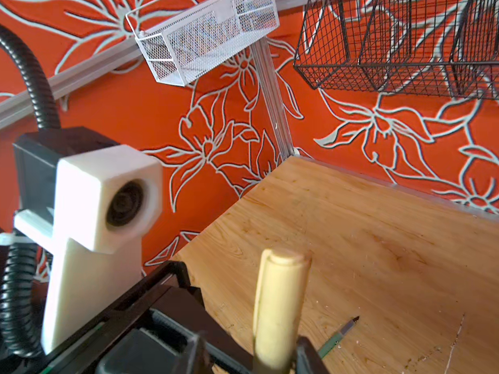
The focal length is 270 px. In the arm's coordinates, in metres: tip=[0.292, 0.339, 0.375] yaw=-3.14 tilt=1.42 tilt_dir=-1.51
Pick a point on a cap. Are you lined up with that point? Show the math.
Cap: pixel (279, 310)
Spot straight below the gripper: (246, 351)
Offset right in the picture ≈ 0.017 m
Offset up in the picture ≈ -0.001 m
Picture right, in the arm's axes = (cos(yaw), sin(yaw)) = (cos(-3.14), sin(-3.14)) = (-1.000, -0.002)
Picture up, in the arm's axes = (-sin(yaw), cos(yaw)) = (0.002, -1.000)
Move = offset right * picture right + offset up * picture up = 0.017 * (-1.000, -0.002) + (-0.001) * (0.002, -1.000) = (-0.017, 0.001) m
Target = tip + move = (0.292, 0.339) + (-0.017, 0.001) = (0.275, 0.340) m
Distance to move = sqrt((-0.017)^2 + 0.001^2) = 0.017 m
Lined up (within 0.02 m)? 0.017 < 0.02, so yes
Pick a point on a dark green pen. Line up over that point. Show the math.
Dark green pen: pixel (335, 338)
Spot straight below the gripper: (246, 351)
Offset right in the picture ≈ 0.021 m
Offset up in the picture ≈ 0.172 m
Picture right, in the arm's axes = (cos(yaw), sin(yaw)) = (cos(-3.14), sin(-3.14)) = (-1.000, -0.002)
Picture up, in the arm's axes = (-sin(yaw), cos(yaw)) = (0.002, -1.000)
Move = offset right * picture right + offset up * picture up = 0.021 * (-1.000, -0.002) + 0.172 * (0.002, -1.000) = (-0.021, -0.172) m
Target = tip + move = (0.292, 0.339) + (-0.021, -0.172) = (0.271, 0.167) m
Distance to move = sqrt((-0.021)^2 + (-0.172)^2) = 0.173 m
Lined up before the move (within 0.02 m)? 0.173 >= 0.02, so no
